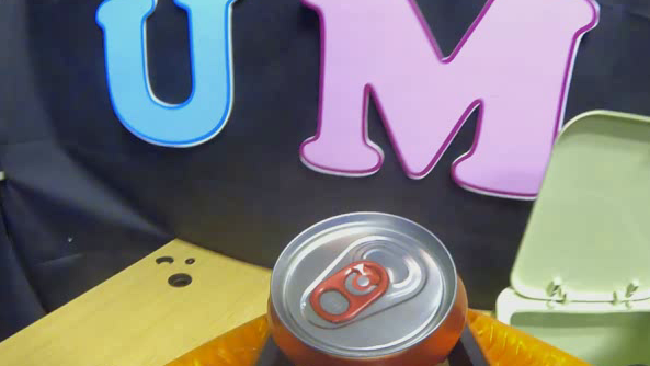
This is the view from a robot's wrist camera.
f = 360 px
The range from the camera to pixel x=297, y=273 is 4 inches.
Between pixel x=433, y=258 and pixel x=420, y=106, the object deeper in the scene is pixel x=420, y=106.
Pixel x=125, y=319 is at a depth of 22 inches.
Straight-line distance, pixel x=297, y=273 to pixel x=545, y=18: 15 inches.
